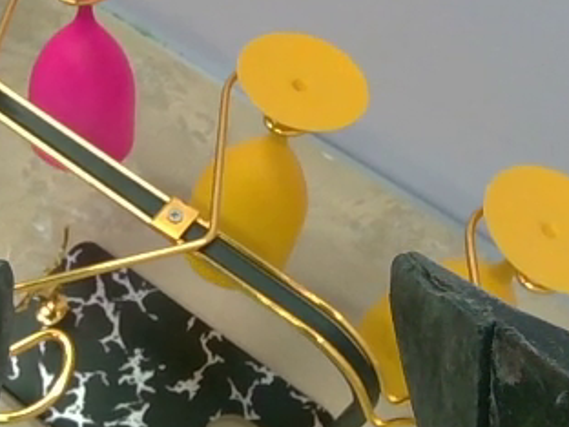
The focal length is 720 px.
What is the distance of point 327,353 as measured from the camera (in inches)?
12.85

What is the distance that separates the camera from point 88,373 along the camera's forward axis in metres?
0.551

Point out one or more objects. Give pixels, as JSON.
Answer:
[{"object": "pink glass", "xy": [82, 53]}]

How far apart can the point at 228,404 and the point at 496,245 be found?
287 mm

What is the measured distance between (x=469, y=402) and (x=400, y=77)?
57.3cm

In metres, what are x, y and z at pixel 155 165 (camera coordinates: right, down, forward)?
(-0.125, -0.047, 0.683)

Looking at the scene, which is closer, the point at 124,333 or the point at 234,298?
the point at 124,333

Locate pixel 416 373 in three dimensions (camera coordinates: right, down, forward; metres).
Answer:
(0.024, 0.029, 0.136)

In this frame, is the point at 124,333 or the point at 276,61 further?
the point at 124,333

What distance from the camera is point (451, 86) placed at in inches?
25.08

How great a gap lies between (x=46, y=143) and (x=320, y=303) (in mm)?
154

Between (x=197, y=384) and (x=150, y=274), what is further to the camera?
(x=150, y=274)

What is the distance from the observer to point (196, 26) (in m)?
0.743

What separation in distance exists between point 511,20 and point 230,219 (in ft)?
0.922

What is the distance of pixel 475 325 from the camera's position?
0.351 ft

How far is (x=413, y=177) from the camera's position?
736 mm

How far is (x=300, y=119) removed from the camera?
1.245 feet

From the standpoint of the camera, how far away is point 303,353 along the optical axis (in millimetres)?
616
